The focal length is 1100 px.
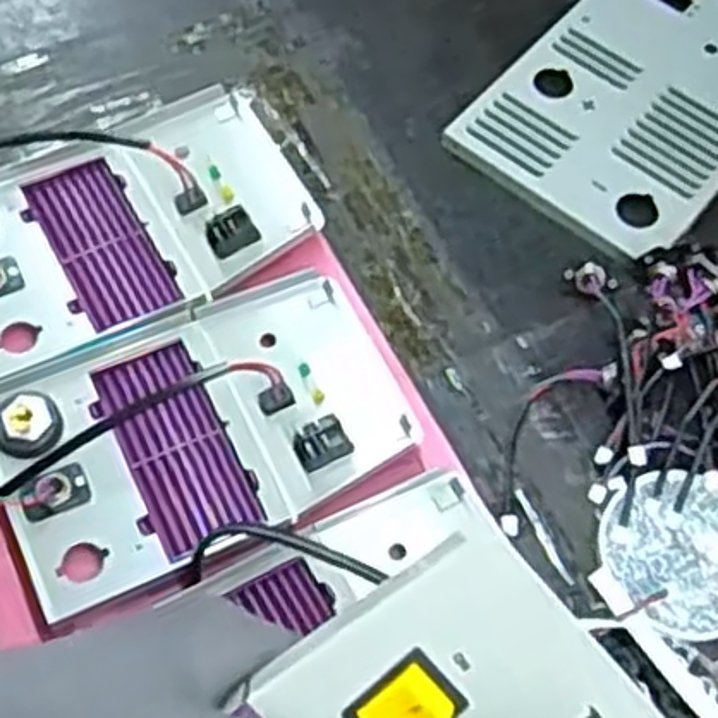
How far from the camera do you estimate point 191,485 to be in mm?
659

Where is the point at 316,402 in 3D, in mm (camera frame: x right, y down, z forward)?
(-26, 27, 674)

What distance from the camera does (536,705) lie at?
348 mm

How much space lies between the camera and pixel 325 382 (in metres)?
0.680

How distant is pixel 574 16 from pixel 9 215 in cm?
46.3

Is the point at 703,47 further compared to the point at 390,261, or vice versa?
the point at 703,47

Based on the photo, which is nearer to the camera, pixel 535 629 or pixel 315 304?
pixel 535 629

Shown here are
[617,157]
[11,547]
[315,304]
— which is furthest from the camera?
[617,157]

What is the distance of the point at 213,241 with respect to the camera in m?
0.720

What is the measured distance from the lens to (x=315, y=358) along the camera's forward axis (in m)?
0.688

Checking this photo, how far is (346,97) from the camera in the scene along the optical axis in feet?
2.725

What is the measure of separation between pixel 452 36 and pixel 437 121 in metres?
0.097

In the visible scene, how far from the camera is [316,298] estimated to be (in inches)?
27.84

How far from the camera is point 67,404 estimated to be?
26.04 inches

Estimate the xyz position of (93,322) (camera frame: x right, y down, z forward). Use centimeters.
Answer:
(-16.8, -2.4, 69.8)

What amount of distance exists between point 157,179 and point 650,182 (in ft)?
1.150

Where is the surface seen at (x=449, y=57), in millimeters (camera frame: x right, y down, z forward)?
(71, -239, 856)

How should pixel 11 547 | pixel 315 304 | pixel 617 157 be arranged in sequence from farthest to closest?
pixel 617 157
pixel 315 304
pixel 11 547

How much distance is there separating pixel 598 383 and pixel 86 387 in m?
0.321

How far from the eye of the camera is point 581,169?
0.786 meters

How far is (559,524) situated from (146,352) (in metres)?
0.276

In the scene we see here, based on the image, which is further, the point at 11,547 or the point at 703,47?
the point at 703,47

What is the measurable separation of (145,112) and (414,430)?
323 mm
